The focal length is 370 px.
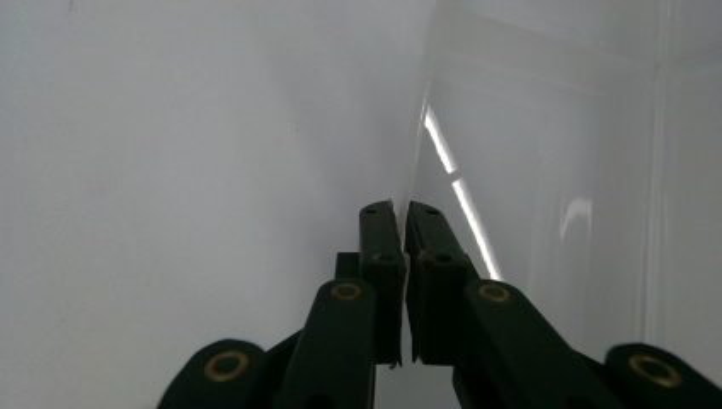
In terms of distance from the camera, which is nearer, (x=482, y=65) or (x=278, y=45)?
(x=482, y=65)

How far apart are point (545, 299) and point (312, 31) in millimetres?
115

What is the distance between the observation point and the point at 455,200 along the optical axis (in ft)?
0.320

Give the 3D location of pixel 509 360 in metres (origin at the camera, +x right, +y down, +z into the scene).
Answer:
(0.021, 0.022, 0.052)

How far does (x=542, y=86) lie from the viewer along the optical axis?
108mm

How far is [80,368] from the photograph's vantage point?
107mm

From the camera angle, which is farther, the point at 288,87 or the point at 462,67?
the point at 288,87

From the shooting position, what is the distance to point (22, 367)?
105 mm

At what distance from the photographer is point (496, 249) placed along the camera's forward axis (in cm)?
9.7

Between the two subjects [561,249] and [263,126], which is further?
[263,126]

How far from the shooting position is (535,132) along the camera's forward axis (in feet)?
0.342

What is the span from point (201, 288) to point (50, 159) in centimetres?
6.3

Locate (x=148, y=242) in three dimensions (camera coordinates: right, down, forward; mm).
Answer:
(-66, 12, 115)

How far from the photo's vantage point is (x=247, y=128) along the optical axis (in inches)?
4.90

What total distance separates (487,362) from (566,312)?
5.0 cm

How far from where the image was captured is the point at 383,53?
0.136m

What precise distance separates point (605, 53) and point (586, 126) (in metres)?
0.027

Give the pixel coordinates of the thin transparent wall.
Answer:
(418,154)
